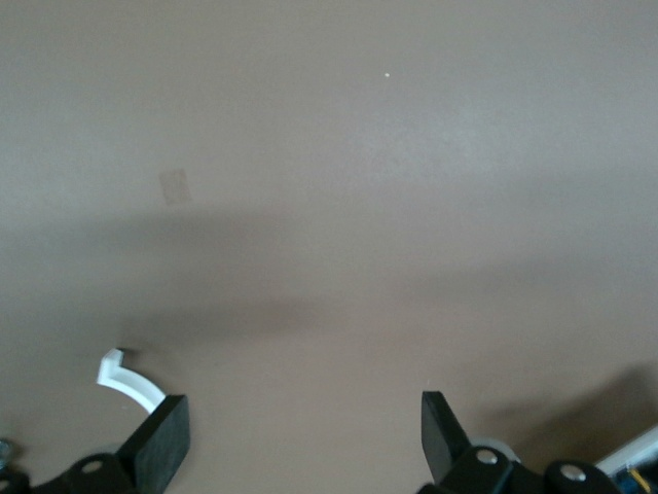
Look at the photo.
the point at 231,458 depth estimate = 41.4cm
the point at 315,106 z distance from camera = 35.8cm
can see the curved white strip = yes
